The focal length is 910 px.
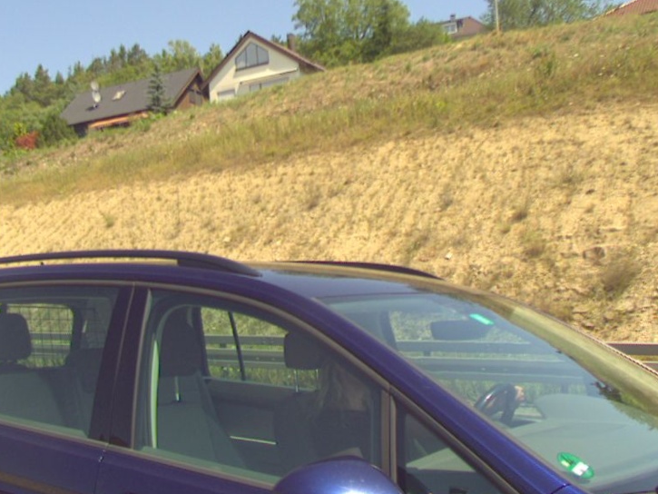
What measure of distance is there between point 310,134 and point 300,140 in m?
0.39

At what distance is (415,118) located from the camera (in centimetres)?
2834

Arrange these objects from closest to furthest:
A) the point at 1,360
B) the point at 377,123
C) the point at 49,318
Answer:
the point at 49,318 → the point at 1,360 → the point at 377,123

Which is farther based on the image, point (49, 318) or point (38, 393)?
point (38, 393)

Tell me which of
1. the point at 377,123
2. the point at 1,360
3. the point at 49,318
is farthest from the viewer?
the point at 377,123

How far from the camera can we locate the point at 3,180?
36.7ft

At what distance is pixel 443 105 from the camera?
27974 millimetres

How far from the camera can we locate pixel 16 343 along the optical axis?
447 cm

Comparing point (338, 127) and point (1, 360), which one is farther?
point (338, 127)

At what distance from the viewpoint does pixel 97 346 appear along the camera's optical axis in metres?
2.70

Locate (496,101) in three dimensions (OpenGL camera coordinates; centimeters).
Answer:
(474, 406, -2740)

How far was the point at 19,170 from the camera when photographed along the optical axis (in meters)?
11.4

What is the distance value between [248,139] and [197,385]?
2847cm

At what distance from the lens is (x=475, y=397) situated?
347 centimetres

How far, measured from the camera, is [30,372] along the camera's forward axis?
14.9 feet

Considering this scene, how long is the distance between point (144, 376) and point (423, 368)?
4.28ft

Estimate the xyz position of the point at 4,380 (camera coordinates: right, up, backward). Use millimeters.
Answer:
(-1619, -641, -4327)

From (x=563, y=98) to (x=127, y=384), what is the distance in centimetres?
2345

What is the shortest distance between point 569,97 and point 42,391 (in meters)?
23.1

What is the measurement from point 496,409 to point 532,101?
77.9 ft

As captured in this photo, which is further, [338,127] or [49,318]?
[338,127]

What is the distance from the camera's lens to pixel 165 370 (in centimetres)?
391

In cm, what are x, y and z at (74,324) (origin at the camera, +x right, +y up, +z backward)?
(-79, -23, -273)
